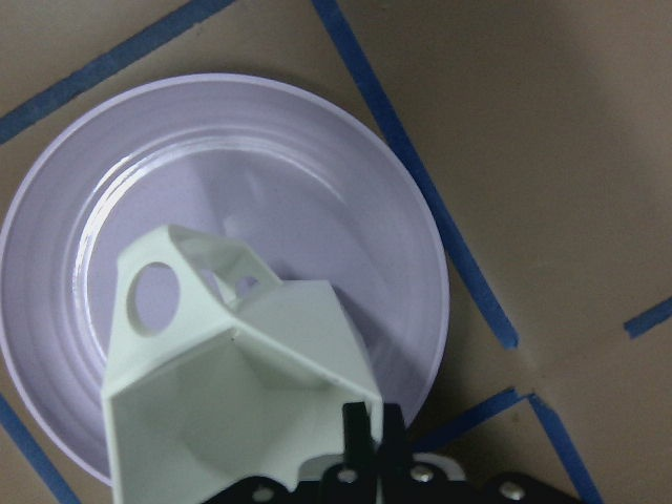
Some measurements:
The distance between the lens and point 77,15 is 21.8 centimeters.
In camera coordinates, point 163,160 has a depth of 22.6 centimeters.
From the viewpoint of this photo, point 99,342 is 23.6 centimeters away.
Point 172,192 sits 22.9 centimeters from the camera.
From the viewpoint of this photo, point 377,363 is 24.0 centimeters away.
The distance of point 377,363 from point 172,192 is about 12.9 centimeters.
The camera is separated from point 415,108 by 23.0 centimeters.
Point 345,80 sits 22.7 centimeters from the camera.
